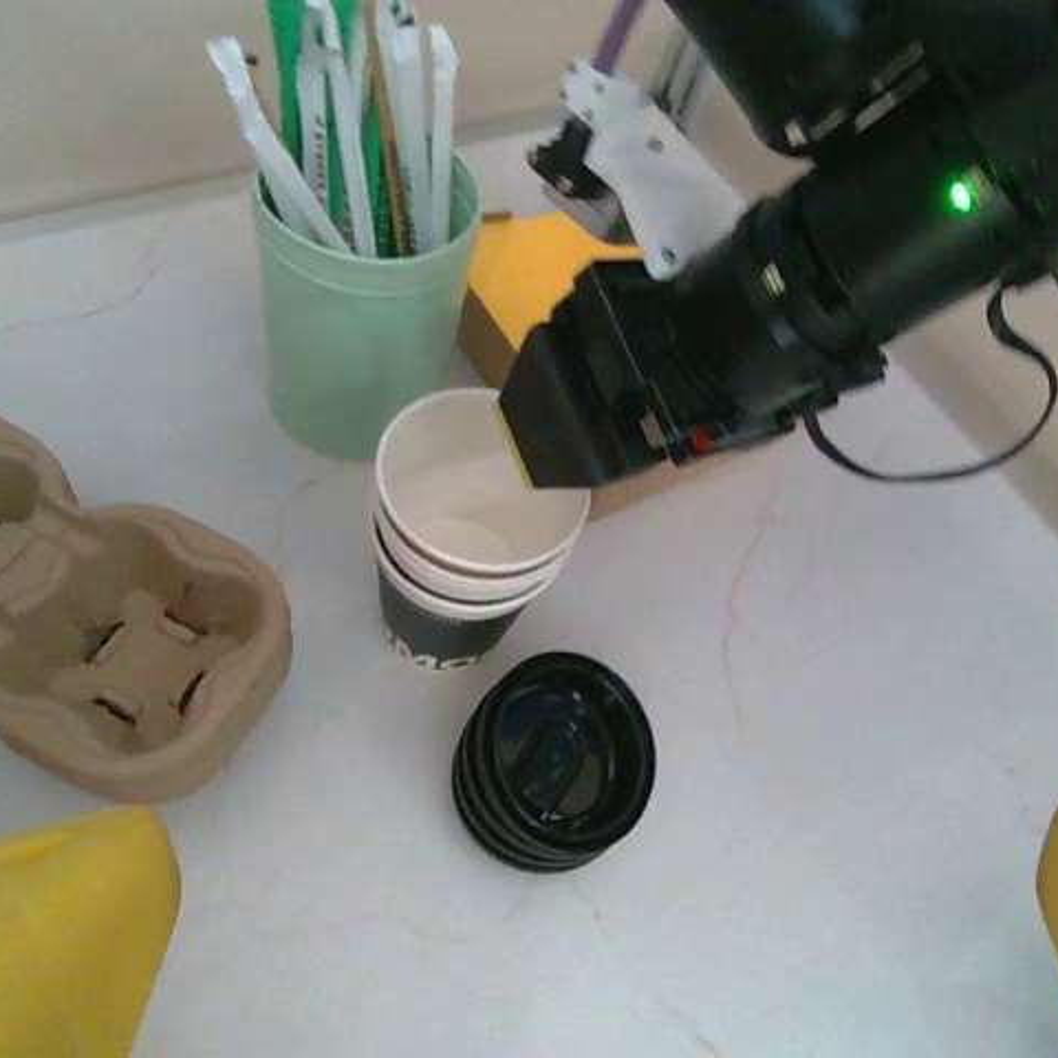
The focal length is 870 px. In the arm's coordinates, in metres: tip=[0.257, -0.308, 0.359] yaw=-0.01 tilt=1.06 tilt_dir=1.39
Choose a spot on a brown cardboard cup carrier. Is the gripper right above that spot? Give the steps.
Brown cardboard cup carrier: at (87, 620)
Spot straight below the gripper: (382, 1038)
Error right in the picture ≈ -0.146 m
Error up in the picture ≈ 0.149 m
Picture right, in the arm's axes = (cos(yaw), sin(yaw)) = (cos(-0.01), sin(-0.01)) = (1.000, -0.010)
Picture up, in the arm's axes = (-sin(yaw), cos(yaw)) = (0.010, 1.000)
Move = error right · picture right + error up · picture up = -0.146 · (1.000, -0.010) + 0.149 · (0.010, 1.000) = (-0.145, 0.150) m
Goal = tip + move = (0.257, -0.308) + (-0.145, 0.150) = (0.112, -0.158) m
Length of the move = √((-0.145)² + 0.150²) = 0.209 m
Lined up (within 0.02 m)? 0.209 ≥ 0.02, so no
